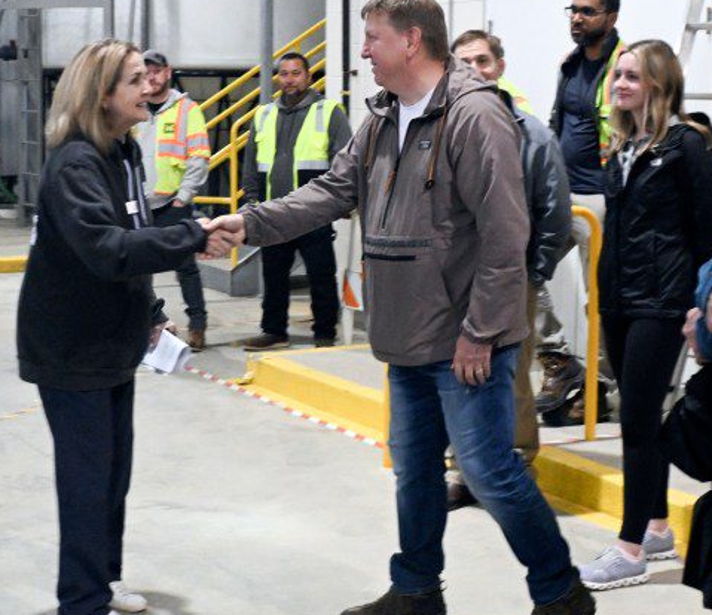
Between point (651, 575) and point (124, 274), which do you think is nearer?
point (124, 274)

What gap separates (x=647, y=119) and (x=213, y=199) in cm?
683

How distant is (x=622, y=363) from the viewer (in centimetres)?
483

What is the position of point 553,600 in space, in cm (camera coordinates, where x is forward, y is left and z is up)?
(415, -58, -85)

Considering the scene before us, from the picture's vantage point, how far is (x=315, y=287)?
9.15 m

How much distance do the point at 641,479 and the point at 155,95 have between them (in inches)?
197

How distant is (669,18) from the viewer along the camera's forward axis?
7.28m

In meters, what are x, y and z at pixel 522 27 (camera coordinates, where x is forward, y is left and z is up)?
(8.38, -0.98, 1.65)

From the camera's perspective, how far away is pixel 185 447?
6747 mm

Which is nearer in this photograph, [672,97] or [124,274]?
[124,274]

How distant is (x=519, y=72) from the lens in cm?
841

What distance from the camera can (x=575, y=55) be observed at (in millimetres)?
6824

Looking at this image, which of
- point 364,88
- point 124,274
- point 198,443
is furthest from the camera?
point 364,88

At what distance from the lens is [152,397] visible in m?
7.84

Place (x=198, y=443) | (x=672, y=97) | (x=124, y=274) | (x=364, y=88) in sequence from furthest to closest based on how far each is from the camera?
(x=364, y=88)
(x=198, y=443)
(x=672, y=97)
(x=124, y=274)

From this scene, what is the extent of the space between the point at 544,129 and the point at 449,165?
1233mm

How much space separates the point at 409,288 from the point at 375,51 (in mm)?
689

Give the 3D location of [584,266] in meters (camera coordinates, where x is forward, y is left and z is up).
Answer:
(6.77, -1.09, 0.19)

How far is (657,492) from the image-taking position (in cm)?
492

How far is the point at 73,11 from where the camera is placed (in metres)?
15.6

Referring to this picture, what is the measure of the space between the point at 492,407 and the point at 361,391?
129 inches

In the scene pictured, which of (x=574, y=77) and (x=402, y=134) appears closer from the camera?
(x=402, y=134)

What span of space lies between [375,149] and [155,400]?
384 cm
